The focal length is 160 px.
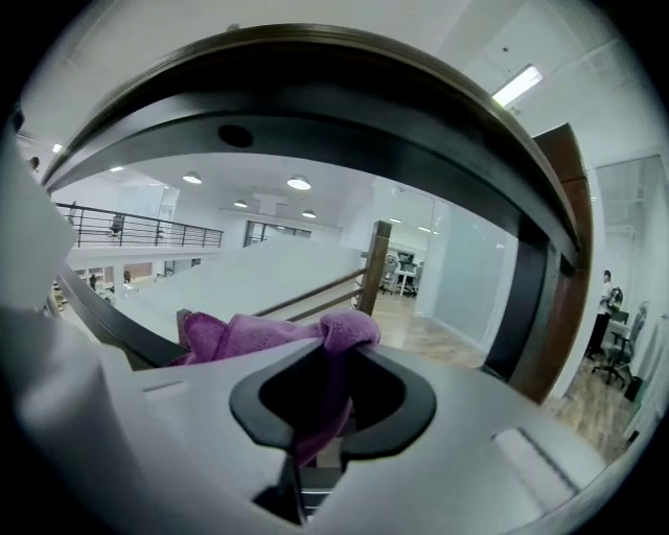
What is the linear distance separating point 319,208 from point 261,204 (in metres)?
2.500

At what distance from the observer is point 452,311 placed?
7.657ft

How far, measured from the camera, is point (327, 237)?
7.537 meters

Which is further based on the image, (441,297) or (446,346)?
(441,297)

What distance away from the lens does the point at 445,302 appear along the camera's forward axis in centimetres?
254.4

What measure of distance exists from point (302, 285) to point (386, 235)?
931 mm

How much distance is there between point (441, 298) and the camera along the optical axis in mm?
2666

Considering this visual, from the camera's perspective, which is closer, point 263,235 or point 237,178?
point 237,178

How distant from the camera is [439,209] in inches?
106.27

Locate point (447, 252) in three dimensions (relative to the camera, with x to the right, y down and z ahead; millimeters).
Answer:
(2158, -200, 2708)

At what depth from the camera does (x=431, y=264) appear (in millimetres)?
2751

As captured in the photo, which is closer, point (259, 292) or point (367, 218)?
point (259, 292)

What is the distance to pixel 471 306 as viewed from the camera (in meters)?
1.960

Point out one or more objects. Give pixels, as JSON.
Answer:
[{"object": "cloth", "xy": [260, 335]}]

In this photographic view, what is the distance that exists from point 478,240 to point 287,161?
16.734 ft

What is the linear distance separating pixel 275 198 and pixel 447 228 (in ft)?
18.896

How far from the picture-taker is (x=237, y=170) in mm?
4719

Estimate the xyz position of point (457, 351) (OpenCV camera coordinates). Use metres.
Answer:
(1.491, 1.117, 1.520)
